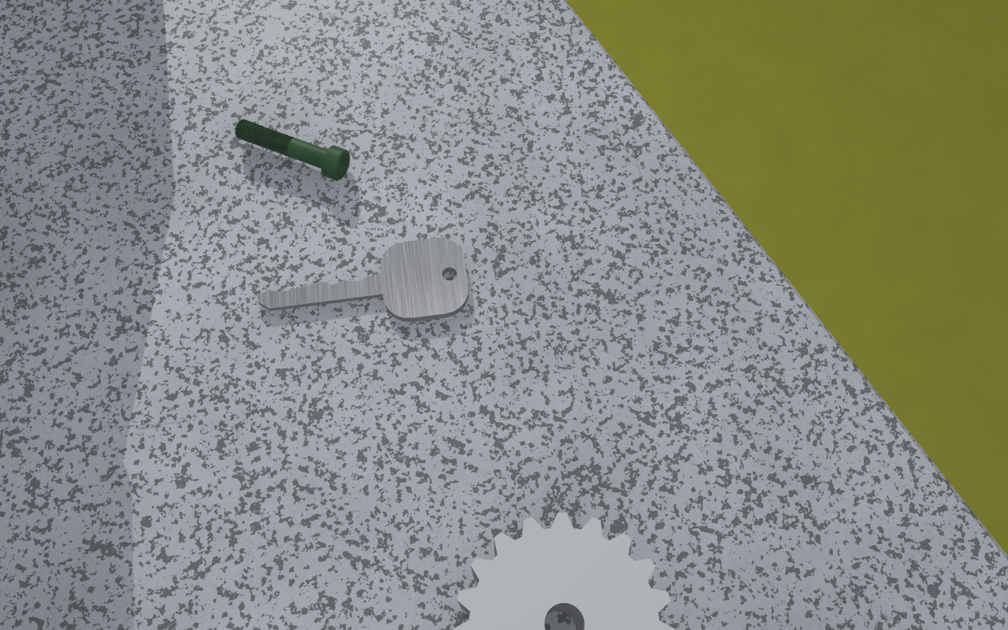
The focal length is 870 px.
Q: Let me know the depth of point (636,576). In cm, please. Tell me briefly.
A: Seen from the camera, point (636,576) lies at a depth of 18.8 centimetres.
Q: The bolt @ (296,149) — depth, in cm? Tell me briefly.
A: The bolt @ (296,149) appears at a camera distance of 24.8 centimetres.
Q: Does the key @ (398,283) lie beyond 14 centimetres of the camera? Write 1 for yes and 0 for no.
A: 1
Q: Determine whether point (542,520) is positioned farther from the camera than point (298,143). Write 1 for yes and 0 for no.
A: 0
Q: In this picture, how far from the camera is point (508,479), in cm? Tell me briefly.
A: In this image, the depth of point (508,479) is roughly 21.8 centimetres.
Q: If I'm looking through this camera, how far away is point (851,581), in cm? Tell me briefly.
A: In this image, the depth of point (851,581) is roughly 20.9 centimetres.
